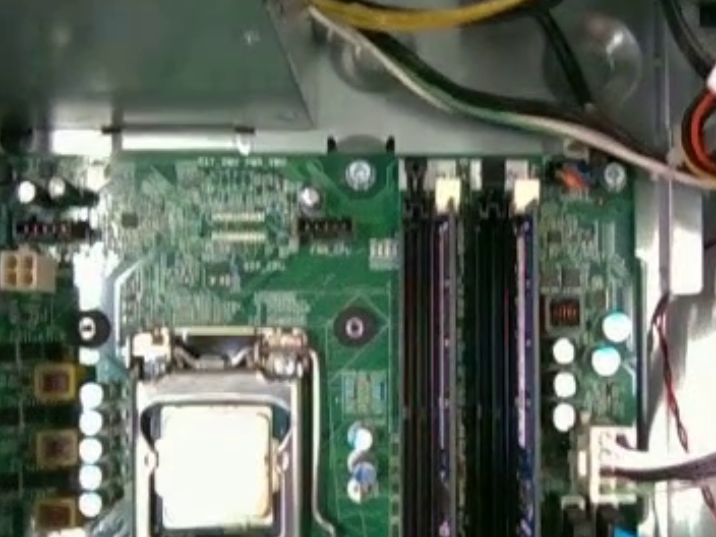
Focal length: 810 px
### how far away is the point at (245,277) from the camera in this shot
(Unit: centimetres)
Roughly 23.3 centimetres from the viewpoint.

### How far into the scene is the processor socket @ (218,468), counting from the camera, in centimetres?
About 22.3 centimetres.

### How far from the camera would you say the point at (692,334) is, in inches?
Roughly 9.5 inches.

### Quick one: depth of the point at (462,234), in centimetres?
The camera is 22.5 centimetres from the point at (462,234).

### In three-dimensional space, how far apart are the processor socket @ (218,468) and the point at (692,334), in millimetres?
It's about 147 millimetres.

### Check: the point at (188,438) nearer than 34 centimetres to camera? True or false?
True.

